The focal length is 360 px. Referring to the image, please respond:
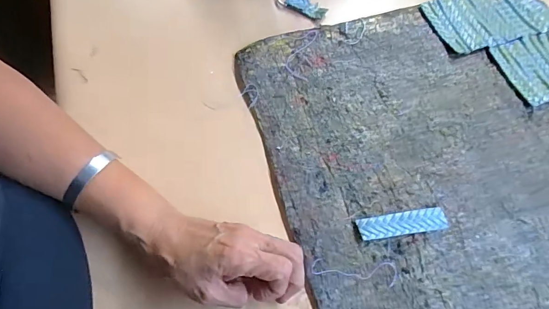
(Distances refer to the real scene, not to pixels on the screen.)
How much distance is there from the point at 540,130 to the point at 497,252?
138mm

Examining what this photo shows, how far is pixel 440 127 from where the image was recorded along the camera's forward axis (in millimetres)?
366

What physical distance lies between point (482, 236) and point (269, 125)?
0.211m

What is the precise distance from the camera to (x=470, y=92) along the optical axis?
0.385 meters

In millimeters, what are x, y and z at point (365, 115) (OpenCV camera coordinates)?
(90, -39, 365)

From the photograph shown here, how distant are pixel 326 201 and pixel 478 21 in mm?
277

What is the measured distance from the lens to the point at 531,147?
1.203 ft

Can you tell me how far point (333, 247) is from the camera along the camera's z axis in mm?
313

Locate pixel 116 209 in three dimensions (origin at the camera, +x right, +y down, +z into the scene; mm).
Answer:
(-121, 42, 263)

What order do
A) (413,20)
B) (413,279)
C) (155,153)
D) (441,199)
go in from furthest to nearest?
(413,20), (155,153), (441,199), (413,279)

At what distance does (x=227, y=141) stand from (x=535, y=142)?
30.2 centimetres

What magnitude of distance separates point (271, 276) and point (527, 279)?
0.729 feet

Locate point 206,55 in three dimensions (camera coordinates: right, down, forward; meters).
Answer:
(-0.076, -0.109, 0.387)

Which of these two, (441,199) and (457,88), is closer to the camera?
(441,199)

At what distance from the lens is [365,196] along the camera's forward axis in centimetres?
33.2

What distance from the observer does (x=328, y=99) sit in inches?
14.47

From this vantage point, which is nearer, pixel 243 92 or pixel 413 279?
pixel 413 279

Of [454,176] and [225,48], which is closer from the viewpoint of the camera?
[454,176]

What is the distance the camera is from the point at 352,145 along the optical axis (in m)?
0.348

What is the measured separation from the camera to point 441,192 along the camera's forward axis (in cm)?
34.0

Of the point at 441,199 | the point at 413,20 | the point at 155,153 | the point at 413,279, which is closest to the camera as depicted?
the point at 413,279

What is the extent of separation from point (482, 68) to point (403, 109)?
10.5 centimetres

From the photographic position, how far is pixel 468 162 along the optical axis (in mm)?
354
